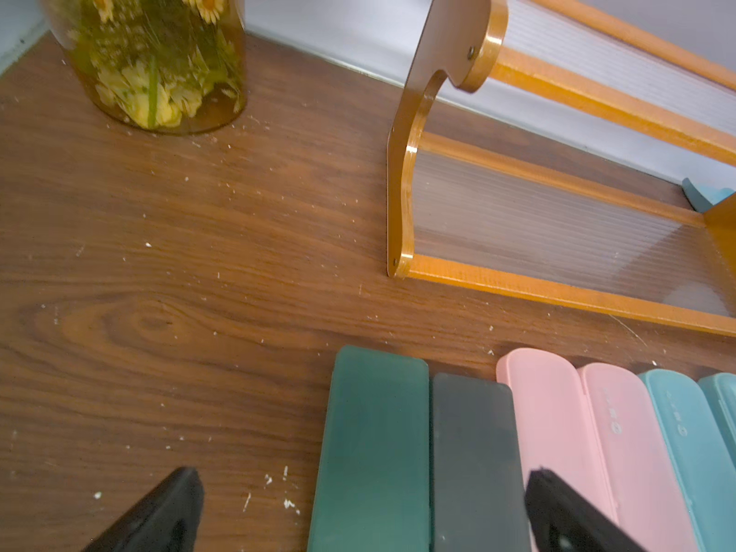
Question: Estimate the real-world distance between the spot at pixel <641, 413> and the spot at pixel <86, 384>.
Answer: 0.433 metres.

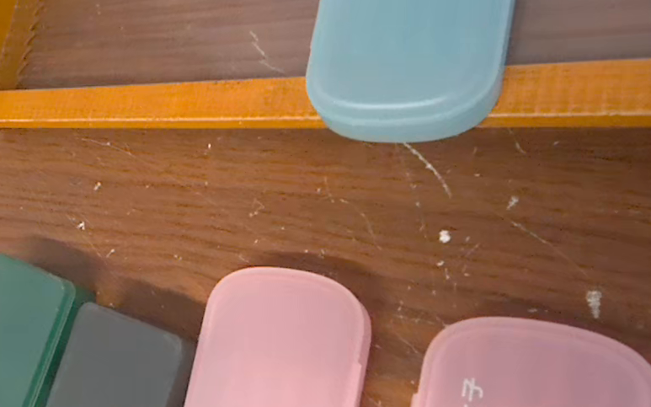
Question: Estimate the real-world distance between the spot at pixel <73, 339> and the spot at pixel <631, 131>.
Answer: 0.246 metres.

